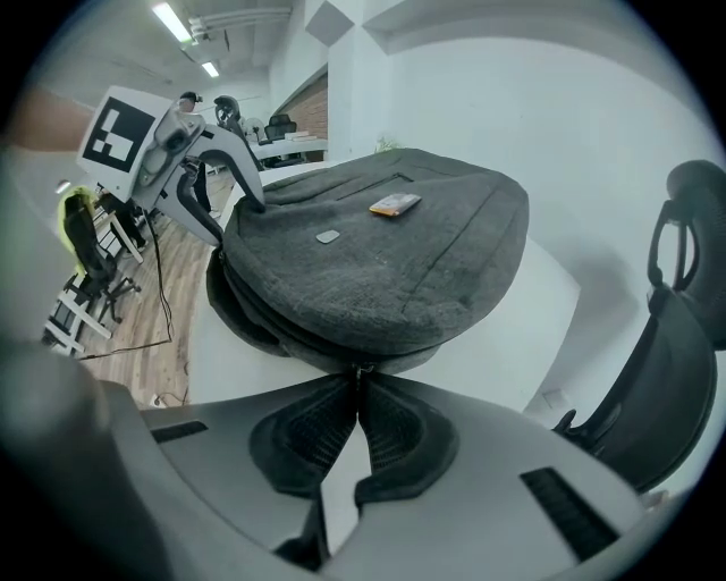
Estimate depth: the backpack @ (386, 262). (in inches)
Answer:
About 5.9 inches.
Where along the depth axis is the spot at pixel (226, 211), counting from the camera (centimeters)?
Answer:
It's about 29.1 centimeters away.
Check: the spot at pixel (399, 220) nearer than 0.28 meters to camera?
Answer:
Yep.
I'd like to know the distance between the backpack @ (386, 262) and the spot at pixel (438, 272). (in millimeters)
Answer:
Close to 45 millimeters.
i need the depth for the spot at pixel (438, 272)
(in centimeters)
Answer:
13.2 centimeters or so.
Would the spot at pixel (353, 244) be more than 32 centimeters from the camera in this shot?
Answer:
Nope.
